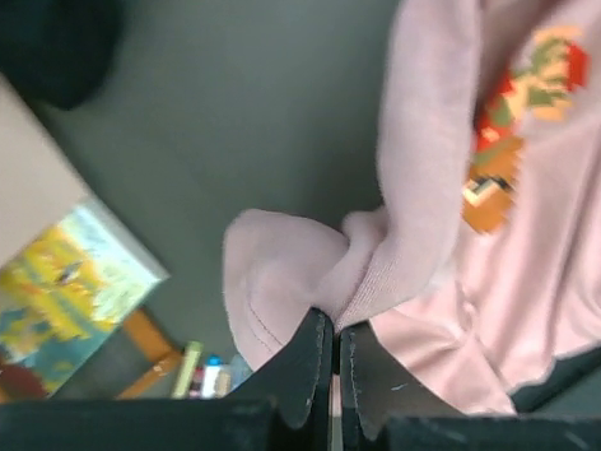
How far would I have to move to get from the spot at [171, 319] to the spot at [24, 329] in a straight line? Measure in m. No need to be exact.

About 0.12 m

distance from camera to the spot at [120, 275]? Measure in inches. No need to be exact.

About 16 in

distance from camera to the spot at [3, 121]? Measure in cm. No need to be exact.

About 42 cm

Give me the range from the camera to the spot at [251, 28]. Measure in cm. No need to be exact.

About 44 cm

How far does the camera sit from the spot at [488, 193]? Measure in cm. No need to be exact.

About 41 cm

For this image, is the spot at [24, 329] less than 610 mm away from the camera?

Yes

